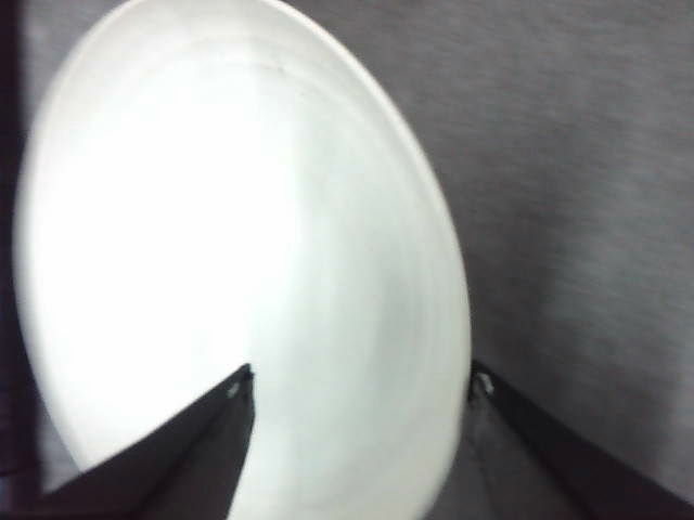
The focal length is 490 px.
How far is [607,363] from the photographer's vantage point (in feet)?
0.423

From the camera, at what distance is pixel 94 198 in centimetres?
21.7

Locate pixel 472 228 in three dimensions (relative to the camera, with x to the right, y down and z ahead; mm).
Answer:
(32, -9, 143)

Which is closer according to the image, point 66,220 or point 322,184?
point 322,184

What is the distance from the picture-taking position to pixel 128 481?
0.243ft

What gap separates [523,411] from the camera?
0.098 m

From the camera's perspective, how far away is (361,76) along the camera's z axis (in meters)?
0.153

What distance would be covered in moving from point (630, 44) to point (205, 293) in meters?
0.168

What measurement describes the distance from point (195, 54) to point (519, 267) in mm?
134

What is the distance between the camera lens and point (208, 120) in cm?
18.5

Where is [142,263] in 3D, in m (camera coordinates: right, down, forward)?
(-0.096, 0.002, 0.217)

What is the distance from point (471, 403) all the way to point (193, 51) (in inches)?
5.96

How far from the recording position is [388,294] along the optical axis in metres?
0.152

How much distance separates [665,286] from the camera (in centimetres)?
12.0

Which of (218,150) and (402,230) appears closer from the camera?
(402,230)

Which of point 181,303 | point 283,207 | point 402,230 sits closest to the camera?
point 402,230

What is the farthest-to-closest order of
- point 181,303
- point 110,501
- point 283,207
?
point 181,303 > point 283,207 > point 110,501

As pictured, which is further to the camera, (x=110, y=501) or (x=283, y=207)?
(x=283, y=207)

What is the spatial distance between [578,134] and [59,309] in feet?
0.739

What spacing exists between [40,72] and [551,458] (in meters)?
0.282

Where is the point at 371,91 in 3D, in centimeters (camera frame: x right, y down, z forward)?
(0.3, -5.1, 15.0)

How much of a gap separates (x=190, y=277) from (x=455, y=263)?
119mm

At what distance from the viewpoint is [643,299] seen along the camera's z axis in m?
0.123
